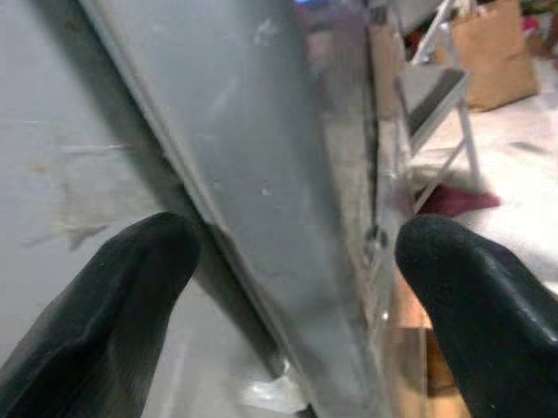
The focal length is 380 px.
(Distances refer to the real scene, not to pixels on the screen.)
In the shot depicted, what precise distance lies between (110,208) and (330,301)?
0.232 ft

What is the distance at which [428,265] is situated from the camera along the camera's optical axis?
9.0cm

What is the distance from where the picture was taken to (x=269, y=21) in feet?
0.253

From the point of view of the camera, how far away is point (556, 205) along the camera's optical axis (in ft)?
3.227

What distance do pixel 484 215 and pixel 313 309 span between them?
3.385 ft

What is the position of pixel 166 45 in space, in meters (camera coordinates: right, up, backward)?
(-0.022, 0.031, -0.073)

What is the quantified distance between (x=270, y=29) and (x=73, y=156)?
0.052 m

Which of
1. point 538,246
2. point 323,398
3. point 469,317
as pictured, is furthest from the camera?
point 538,246

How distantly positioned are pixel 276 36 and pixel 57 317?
0.216 feet

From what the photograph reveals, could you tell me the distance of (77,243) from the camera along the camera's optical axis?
97 millimetres

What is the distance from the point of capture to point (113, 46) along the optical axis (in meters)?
0.079

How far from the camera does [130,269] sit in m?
0.071

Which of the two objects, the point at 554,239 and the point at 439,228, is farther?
the point at 554,239

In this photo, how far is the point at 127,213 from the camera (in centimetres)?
9.9

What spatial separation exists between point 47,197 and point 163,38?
0.048 meters

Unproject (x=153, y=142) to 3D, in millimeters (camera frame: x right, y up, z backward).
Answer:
(-30, 16, -92)

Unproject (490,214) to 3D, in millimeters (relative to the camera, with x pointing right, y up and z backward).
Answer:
(558, -14, -1010)

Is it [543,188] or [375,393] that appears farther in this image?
[543,188]

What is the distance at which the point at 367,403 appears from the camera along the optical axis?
0.557 ft

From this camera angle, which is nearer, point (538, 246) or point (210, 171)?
point (210, 171)

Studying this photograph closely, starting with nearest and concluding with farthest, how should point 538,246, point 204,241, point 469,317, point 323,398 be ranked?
point 469,317 < point 204,241 < point 323,398 < point 538,246

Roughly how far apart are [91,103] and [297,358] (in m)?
0.114

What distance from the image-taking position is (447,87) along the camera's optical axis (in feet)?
2.880
